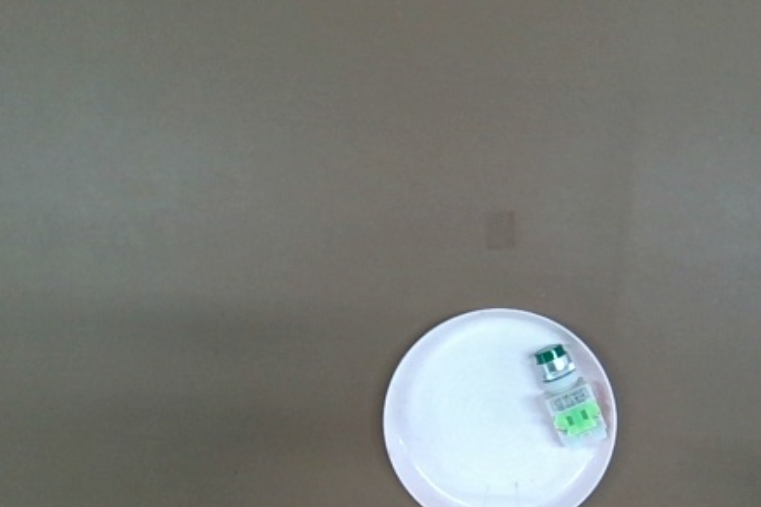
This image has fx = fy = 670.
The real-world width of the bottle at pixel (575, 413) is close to 3.7cm.
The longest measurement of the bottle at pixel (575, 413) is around 8.2cm.
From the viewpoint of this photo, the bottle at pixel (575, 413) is 50.9cm away.
